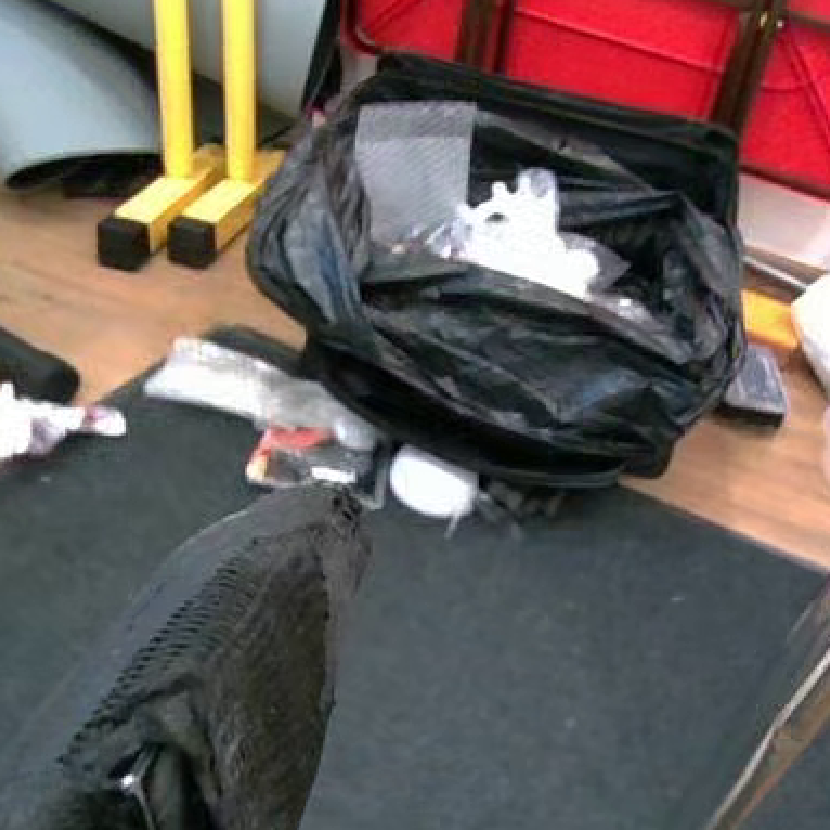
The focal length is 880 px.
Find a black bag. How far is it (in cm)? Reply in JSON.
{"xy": [512, 378], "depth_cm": 84.0}
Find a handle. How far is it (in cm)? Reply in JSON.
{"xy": [40, 373], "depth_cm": 86.6}
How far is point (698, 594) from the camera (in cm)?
86.8
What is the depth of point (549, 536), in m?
0.888
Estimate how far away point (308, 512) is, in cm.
9.0
